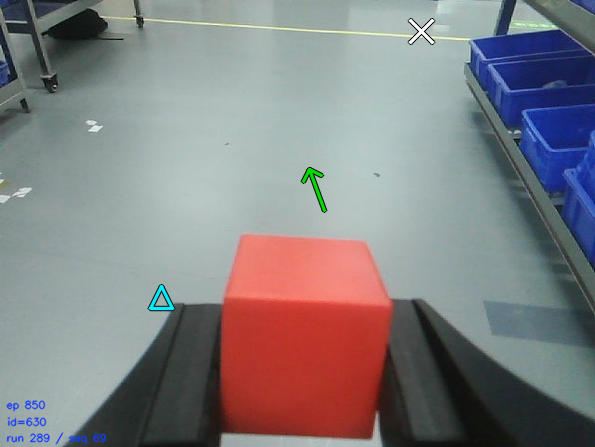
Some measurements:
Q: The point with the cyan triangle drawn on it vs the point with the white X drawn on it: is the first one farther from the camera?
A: no
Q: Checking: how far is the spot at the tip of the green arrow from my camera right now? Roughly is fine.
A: around 2.0 m
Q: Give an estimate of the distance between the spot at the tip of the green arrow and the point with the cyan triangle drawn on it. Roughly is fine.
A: around 0.9 m
